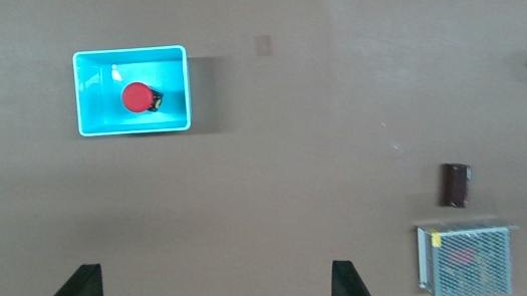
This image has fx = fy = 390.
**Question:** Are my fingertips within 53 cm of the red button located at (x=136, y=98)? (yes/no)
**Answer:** Yes

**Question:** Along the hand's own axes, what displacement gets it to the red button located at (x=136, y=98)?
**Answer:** Left by 12.9 cm, up by 6.6 cm, forward by 34.1 cm

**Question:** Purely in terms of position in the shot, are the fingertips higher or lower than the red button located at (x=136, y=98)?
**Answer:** Lower

